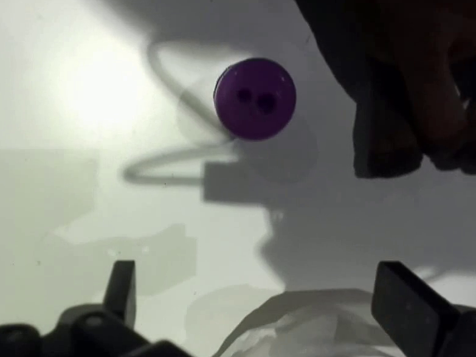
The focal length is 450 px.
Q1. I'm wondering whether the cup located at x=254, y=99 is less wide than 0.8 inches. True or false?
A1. false

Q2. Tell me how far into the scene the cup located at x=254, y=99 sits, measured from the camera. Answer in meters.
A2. Around 0.251 meters.

